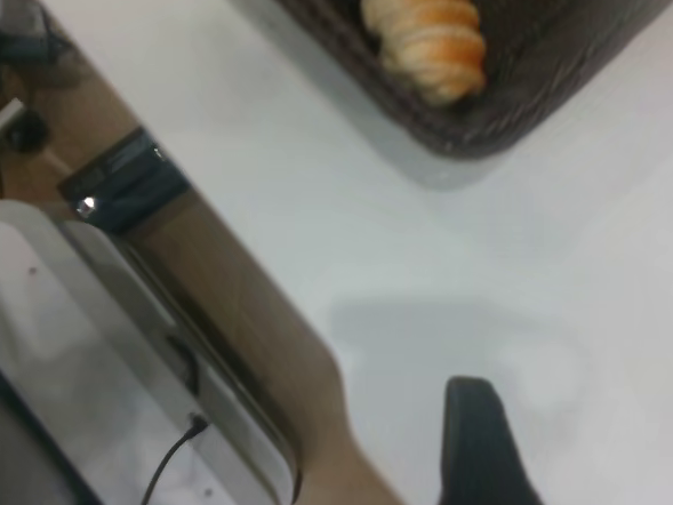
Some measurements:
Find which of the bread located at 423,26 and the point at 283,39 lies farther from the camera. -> The point at 283,39.
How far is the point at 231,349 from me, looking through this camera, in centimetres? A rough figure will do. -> 129 centimetres.
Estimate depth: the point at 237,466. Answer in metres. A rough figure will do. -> 0.76 metres.
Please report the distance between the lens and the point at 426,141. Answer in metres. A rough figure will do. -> 0.33 metres.
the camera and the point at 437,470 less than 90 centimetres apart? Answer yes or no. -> Yes.
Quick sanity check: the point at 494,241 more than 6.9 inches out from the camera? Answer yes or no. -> Yes.
